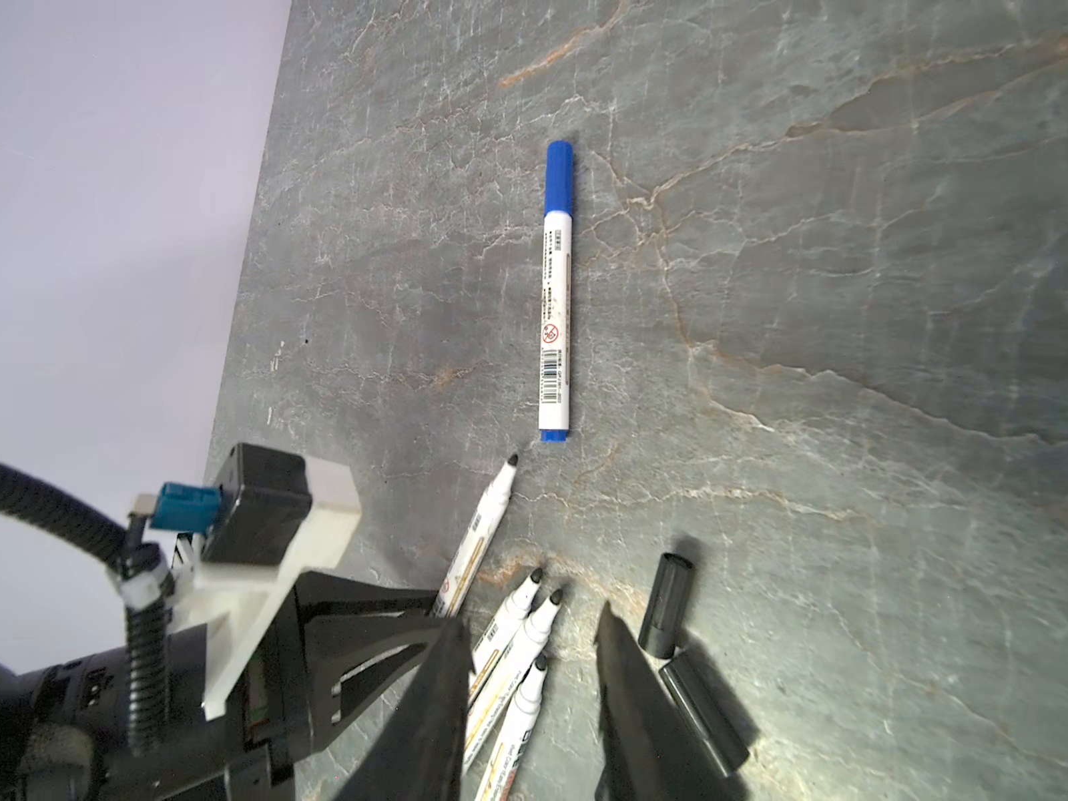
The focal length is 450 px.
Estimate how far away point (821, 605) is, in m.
0.148
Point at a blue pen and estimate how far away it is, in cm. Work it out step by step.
Location: (557, 298)
Edges: (553, 442), (561, 140)
Size in the image = sqrt((561 - 553)^2 + (442 - 140)^2) = 302 px
True size: about 13.8 cm
Distance = focal length * true size / size in the image = 450 * 13.8 / 302 = 20.6 cm
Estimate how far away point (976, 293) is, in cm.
13.0
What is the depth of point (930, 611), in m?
0.131
